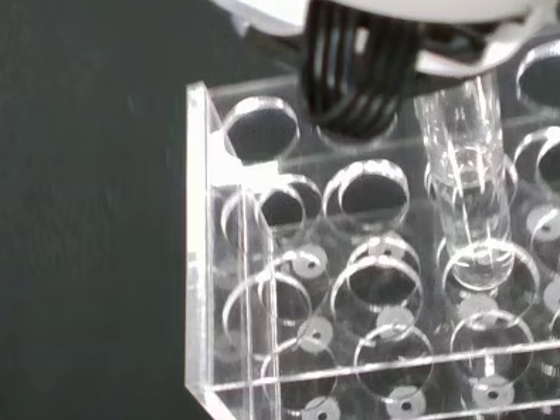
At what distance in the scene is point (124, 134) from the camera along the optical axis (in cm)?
33.1

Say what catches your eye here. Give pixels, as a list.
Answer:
- clear glass test tube (468, 175)
- clear plastic rack (471, 322)

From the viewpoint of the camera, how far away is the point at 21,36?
1.218 feet

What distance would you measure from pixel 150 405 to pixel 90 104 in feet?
0.427

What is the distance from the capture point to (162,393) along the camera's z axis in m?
0.271

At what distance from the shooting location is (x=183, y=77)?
1.114ft

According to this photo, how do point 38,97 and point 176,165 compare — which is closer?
point 176,165

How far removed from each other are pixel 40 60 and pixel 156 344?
144mm

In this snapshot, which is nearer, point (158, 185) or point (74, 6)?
point (158, 185)

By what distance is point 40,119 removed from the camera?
344 millimetres

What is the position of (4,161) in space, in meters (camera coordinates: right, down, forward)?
(-0.105, -0.018, 0.337)

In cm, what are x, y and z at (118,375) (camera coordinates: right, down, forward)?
(-5.2, 5.3, 27.7)

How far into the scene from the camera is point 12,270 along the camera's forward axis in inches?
12.15

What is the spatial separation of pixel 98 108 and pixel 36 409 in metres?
0.121

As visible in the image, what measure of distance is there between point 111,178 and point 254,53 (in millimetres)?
73

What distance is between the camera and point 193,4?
1.179 feet

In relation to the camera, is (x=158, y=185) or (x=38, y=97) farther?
(x=38, y=97)

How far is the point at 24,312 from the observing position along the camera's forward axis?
29.8 cm
